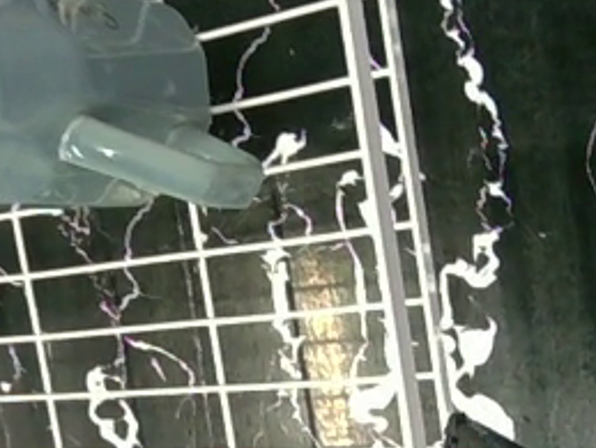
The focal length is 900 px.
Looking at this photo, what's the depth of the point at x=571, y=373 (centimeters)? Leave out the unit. 34.4
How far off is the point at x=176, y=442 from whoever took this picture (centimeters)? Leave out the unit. 40.6
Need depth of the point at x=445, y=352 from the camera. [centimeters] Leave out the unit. 36.0
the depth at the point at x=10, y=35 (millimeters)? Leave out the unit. 248
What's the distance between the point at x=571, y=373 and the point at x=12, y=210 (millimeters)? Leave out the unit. 262
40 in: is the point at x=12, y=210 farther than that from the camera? Nope.
